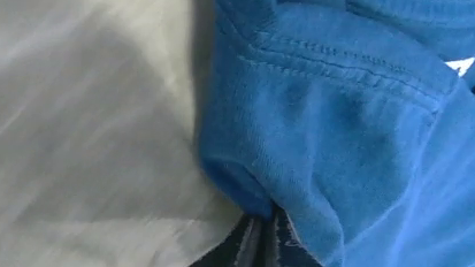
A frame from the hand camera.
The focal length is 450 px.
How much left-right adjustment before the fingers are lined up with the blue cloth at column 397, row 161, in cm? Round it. right 5
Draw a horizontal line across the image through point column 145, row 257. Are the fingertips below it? no
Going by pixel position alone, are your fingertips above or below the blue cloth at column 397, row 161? below
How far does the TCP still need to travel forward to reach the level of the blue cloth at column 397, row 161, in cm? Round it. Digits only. 2
